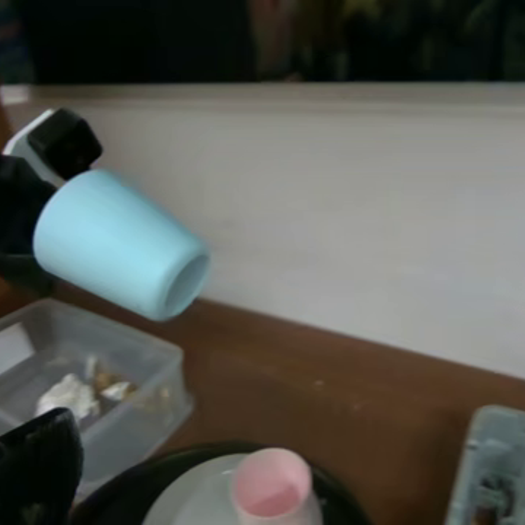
If I'm looking through this camera, how far away is the light-blue cup?
A. 65.3 inches
B. 19.9 inches
C. 11.0 inches
D. 36.1 inches
Answer: C
What's the left-right separation from the fingertips to the light-blue cup?
A. 4.5 inches left
B. 4.5 inches right
Answer: A
